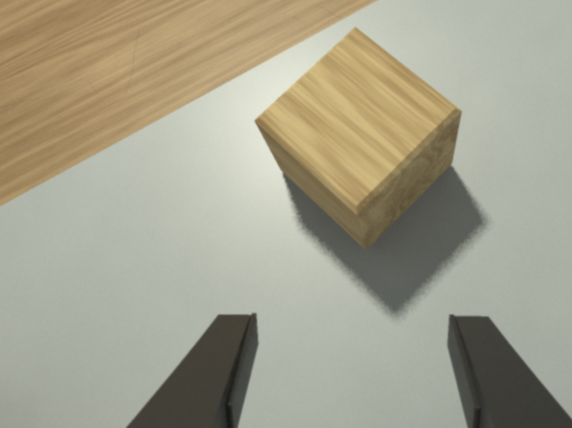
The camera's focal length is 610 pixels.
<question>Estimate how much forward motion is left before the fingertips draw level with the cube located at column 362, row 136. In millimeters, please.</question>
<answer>56 mm.</answer>
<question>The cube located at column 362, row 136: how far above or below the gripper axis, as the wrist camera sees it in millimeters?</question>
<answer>Up 20 mm.</answer>
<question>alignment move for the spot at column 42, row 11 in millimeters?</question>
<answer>Left 116 mm and up 44 mm.</answer>
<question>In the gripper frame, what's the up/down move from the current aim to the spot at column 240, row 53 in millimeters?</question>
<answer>Up 31 mm.</answer>
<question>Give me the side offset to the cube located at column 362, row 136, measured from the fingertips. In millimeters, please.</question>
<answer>Right 2 mm.</answer>
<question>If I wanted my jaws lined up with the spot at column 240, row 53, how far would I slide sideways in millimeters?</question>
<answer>Left 39 mm.</answer>
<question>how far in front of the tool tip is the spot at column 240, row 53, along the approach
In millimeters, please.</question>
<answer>122 mm.</answer>
